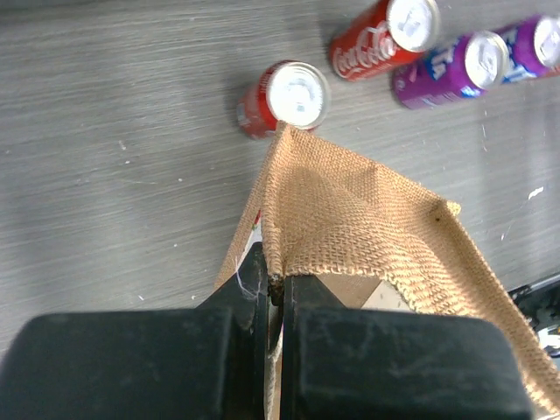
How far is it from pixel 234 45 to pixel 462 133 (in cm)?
33.3

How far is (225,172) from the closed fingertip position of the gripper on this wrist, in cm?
25.3

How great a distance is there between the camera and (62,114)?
33.1cm

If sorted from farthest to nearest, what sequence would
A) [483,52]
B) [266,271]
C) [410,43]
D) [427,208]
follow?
[483,52], [410,43], [427,208], [266,271]

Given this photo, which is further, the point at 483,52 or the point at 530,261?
the point at 530,261

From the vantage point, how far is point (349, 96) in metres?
0.42

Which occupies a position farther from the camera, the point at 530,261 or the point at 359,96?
the point at 530,261

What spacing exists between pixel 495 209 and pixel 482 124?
132mm

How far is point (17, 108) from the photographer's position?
0.32 m

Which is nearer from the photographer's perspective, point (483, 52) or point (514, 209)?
point (483, 52)

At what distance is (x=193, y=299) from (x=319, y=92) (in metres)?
0.27

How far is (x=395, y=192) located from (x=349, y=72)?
0.21 m

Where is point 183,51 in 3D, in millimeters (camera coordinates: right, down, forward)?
(-101, -167, 355)

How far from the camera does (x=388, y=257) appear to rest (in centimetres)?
11.3

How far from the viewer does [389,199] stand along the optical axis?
0.713 feet

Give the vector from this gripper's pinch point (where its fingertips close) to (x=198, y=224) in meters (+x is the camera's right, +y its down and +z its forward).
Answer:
(-0.090, -0.002, 0.238)

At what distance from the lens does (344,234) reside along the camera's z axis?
0.386 feet

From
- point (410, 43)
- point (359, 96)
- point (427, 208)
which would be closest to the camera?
point (427, 208)

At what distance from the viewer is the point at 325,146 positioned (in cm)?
22.2

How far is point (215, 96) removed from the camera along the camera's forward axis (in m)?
0.37

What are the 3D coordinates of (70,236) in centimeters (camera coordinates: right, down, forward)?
(-21.5, 2.6, 34.9)

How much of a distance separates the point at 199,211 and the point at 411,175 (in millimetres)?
285

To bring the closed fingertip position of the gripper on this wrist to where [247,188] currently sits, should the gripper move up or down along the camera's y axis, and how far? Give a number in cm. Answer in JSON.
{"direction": "up", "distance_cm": 4.3}

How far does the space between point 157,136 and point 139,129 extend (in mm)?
18

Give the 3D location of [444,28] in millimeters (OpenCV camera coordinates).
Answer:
(216, -241, 446)

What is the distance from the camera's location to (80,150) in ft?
1.11

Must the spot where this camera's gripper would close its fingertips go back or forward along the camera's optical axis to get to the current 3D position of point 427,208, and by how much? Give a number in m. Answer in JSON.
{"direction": "forward", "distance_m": 0.081}
